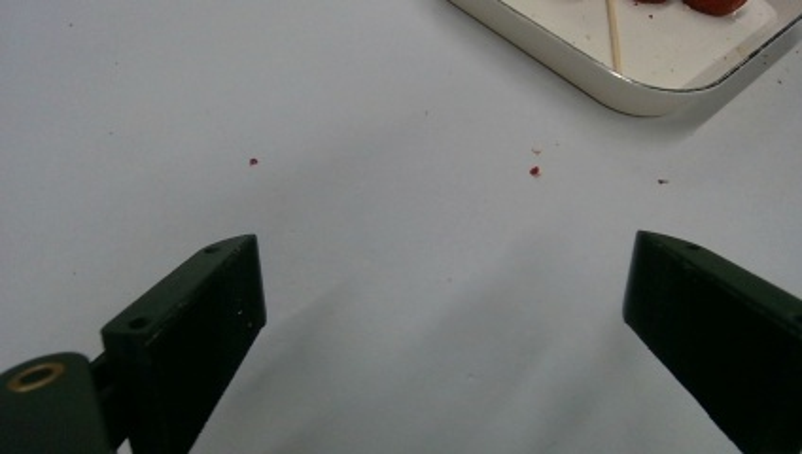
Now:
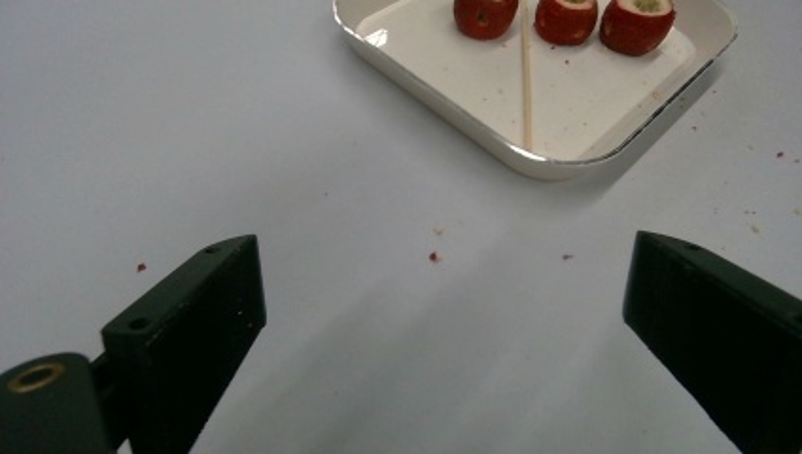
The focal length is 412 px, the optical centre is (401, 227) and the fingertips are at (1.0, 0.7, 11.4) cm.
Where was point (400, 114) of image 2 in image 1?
[490, 51]
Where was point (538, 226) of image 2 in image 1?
[631, 154]
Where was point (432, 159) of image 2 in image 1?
[524, 91]
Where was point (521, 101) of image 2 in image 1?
[608, 45]
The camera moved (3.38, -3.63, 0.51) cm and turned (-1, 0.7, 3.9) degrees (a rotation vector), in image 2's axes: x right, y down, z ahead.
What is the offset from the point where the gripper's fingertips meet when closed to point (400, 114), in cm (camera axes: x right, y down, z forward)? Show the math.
Match in image 1: (490, 51)
Lens distortion: small
Without the rotation = (490, 51) rotated by (1, -0.7, -3.9) degrees = (473, 37)
Parallax in y = 37 - 114 = -77 px
Pixels from centre = 37 - 227 = -190 px
Depth = (focal length × move down - pixels from centre × move ahead) / parallax = (412 × (-3.63) - (-190) × 0.51) / (-77) = (-1495.56 - (-96.9)) / (-77) = -1398.66 / (-77) = 18.2 cm
Right of the camera = (x - centre x) × depth / focal length = (400 - 401) × 18.2 / 412 = 0.0 cm
Down from the camera = (y - centre y) × depth / focal length = (114 - 227) × 18.2 / 412 = -5.0 cm
Offset = (right, down, depth) - fingertips = (0.0, -5.0, 18.2) - (1.0, 0.7, 11.4) = (-1.0, -5.7, 6.8) cm
Would the fingertips close on that exact spot? no
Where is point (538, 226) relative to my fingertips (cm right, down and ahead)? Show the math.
Match in image 1: (631, 154)
Lens distortion: small
Without the rotation = (631, 154) rotated by (1, -0.7, -3.9) degrees = (620, 132)
Parallax in y = 132 - 226 = -94 px
Pixels from centre = 132 - 227 = -95 px
Depth = (focal length × move down - pixels from centre × move ahead) / parallax = (412 × (-3.63) - (-95) × 0.51) / (-94) = (-1495.56 - (-48.45)) / (-94) = -1447.11 / (-94) = 15.4 cm
Right of the camera = (x - centre x) × depth / focal length = (538 - 401) × 15.4 / 412 = 5.1 cm
Down from the camera = (y - centre y) × depth / focal length = (226 - 227) × 15.4 / 412 = 0.0 cm
Offset = (right, down, depth) - fingertips = (5.1, 0.0, 15.4) - (1.0, 0.7, 11.4) = (4.1, -0.7, 4.0) cm
Would the fingertips close on that exact spot? no
